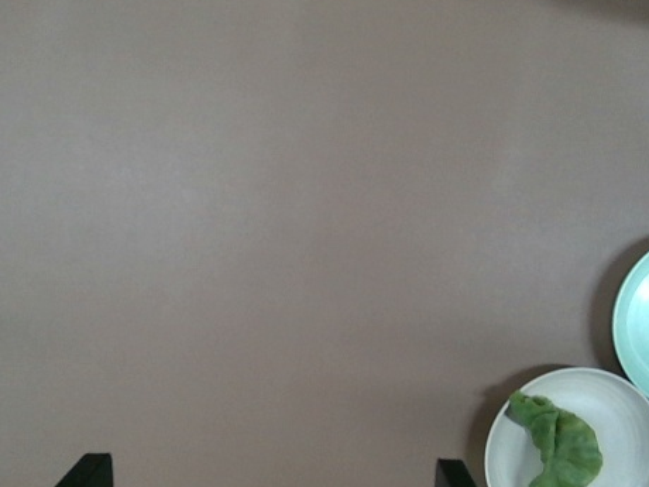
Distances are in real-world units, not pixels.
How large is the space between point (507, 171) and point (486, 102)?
78 millimetres

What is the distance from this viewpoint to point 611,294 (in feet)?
1.98

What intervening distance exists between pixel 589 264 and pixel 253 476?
0.44 metres

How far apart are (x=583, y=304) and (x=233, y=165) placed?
41.0 centimetres

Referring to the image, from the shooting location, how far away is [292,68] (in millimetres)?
597

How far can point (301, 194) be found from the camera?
23.39 inches

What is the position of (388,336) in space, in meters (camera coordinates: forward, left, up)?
(0.594, -0.070, -0.102)

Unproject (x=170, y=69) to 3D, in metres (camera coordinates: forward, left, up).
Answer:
(0.592, 0.166, 0.185)

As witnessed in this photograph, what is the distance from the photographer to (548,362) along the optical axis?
1.967ft

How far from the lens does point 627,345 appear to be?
58.6cm

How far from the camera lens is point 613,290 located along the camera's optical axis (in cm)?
60.3

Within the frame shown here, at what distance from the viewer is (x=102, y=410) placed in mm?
582

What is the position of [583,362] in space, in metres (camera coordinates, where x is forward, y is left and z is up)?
(0.601, -0.285, -0.131)

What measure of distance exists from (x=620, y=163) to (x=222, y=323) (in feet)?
1.53

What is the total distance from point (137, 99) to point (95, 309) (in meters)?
0.23

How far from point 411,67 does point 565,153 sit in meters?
0.19

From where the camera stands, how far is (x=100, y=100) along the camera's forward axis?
58.9 cm

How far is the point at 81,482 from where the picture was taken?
4.98 inches
